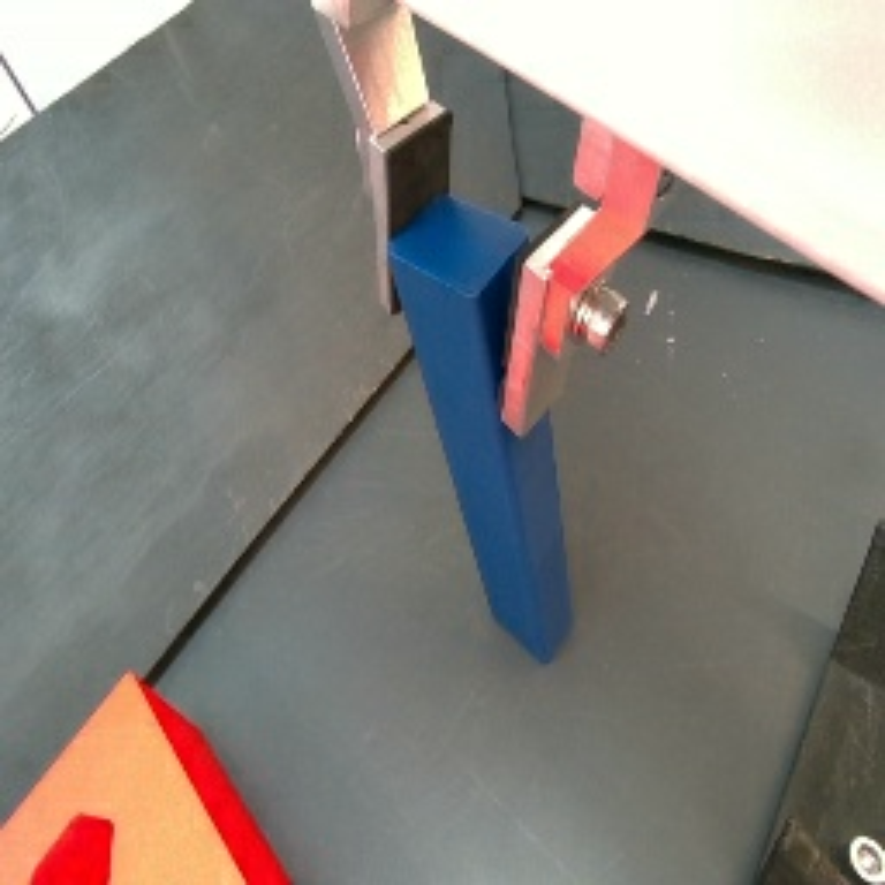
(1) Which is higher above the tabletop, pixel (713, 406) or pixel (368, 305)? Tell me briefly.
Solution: Of pixel (713, 406) and pixel (368, 305), pixel (368, 305) is higher.
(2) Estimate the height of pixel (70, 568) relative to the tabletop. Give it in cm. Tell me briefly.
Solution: Relative to the tabletop, the height of pixel (70, 568) is 5.1 centimetres.
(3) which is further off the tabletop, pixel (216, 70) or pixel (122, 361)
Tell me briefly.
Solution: Of pixel (216, 70) and pixel (122, 361), pixel (216, 70) is higher.
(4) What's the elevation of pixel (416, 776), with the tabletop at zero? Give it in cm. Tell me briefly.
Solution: Measured up from the tabletop, pixel (416, 776) is at 0.0 centimetres.
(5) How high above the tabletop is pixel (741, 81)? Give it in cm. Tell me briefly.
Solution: Relative to the tabletop, the height of pixel (741, 81) is 18.4 centimetres.
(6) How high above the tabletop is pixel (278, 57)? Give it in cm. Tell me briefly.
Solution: Pixel (278, 57) is 12.6 centimetres above the tabletop.
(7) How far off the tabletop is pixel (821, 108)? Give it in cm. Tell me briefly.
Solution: Measured up from the tabletop, pixel (821, 108) is at 18.3 centimetres.
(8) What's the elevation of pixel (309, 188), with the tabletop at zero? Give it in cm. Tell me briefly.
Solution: Relative to the tabletop, the height of pixel (309, 188) is 8.1 centimetres.
